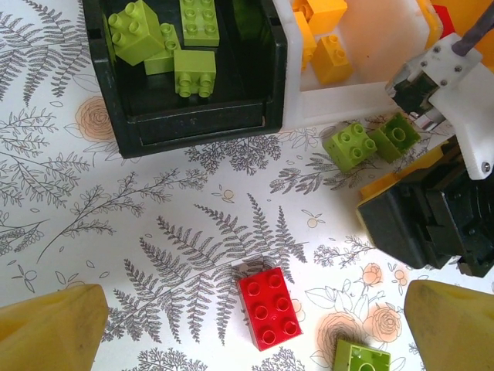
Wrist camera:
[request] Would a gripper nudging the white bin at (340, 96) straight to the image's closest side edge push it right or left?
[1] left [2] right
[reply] 2
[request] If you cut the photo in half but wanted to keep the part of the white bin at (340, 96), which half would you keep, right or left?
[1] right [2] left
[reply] 1
